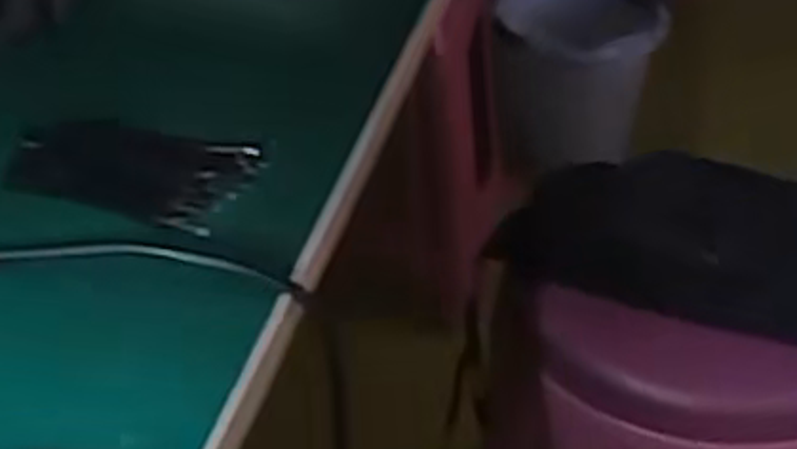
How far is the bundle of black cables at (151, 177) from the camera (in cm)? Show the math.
Edge pixels: (12, 153), (242, 190)
Physical size ≈ 10.1 cm
Apparent size = √((242 − 12)² + (190 − 153)²) = 233 px
Focal length ≈ 1180 px
Distance from the camera = focal length × physical size / apparent size = 1180 × 10.1 / 233 = 51.2 cm
